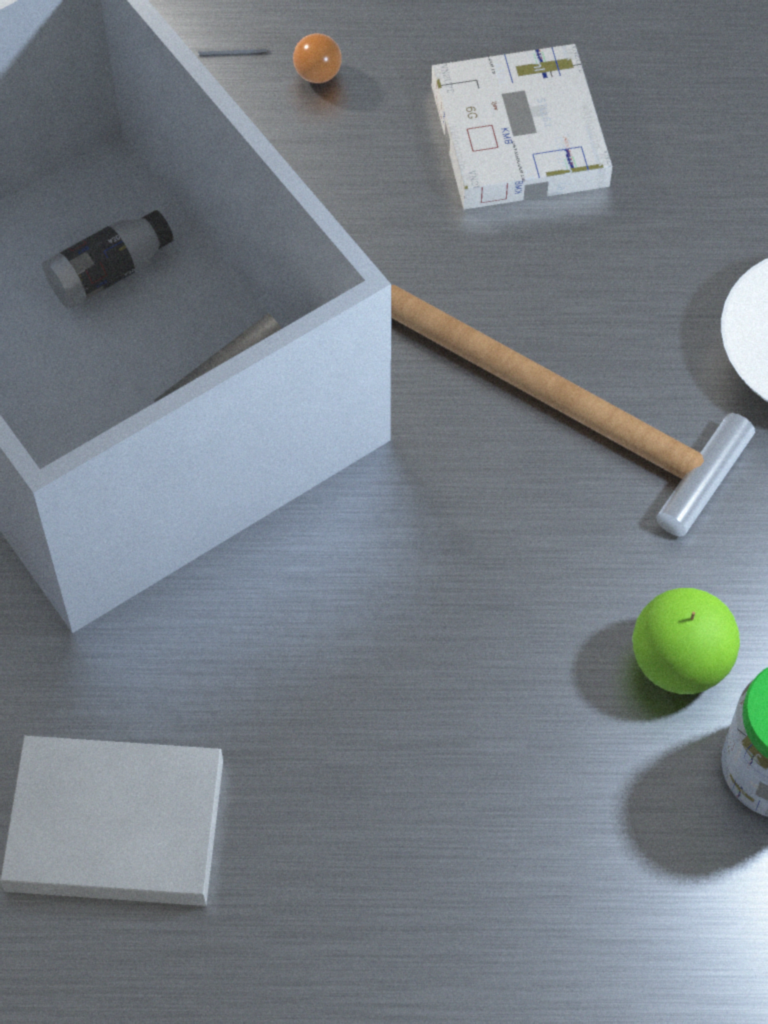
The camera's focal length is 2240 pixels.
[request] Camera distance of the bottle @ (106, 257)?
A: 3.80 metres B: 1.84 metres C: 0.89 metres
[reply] B: 1.84 metres
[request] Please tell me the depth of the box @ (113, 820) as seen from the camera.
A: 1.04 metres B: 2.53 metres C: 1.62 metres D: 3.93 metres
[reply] C: 1.62 metres
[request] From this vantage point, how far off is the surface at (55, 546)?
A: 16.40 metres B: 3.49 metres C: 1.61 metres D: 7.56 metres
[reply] C: 1.61 metres
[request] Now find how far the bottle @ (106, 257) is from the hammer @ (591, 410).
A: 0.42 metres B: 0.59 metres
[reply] A: 0.42 metres
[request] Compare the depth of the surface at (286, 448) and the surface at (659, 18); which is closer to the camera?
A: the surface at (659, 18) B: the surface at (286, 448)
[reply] B: the surface at (286, 448)
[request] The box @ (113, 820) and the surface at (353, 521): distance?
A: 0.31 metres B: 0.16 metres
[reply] A: 0.31 metres
